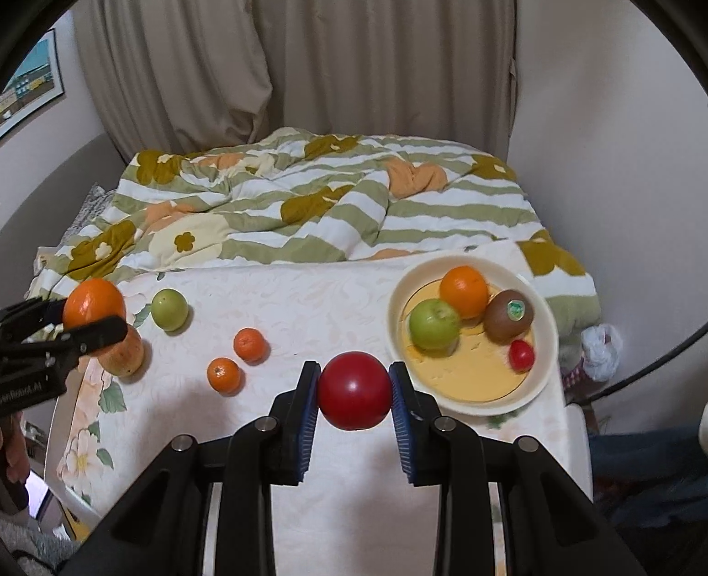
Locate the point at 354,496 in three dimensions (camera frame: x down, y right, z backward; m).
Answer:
(0.183, 0.001, -0.197)

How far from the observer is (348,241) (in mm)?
625

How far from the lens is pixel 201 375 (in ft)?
0.92

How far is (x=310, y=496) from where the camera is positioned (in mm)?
198

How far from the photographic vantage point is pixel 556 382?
0.23 meters

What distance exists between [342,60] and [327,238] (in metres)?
1.00

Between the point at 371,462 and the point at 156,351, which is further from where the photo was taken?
the point at 156,351

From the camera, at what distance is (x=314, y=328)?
0.32m

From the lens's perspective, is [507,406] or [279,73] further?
[279,73]

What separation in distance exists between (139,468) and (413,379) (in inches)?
12.88

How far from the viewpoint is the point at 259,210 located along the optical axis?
764mm

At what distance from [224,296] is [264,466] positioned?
0.33 m

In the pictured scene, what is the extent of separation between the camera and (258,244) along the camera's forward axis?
69.2cm

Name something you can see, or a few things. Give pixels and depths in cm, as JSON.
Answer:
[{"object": "plate", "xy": [546, 317], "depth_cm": 26.5}, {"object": "counter", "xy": [306, 299], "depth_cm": 34.3}, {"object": "red fruit", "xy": [354, 391], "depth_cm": 9.9}, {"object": "quilt", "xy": [306, 208], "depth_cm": 73.1}]

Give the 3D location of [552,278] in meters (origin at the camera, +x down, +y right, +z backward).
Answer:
(-0.023, 0.391, -0.453)

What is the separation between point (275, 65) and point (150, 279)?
3.699 feet

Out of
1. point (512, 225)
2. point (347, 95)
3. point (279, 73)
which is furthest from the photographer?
point (347, 95)

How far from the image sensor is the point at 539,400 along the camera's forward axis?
231mm
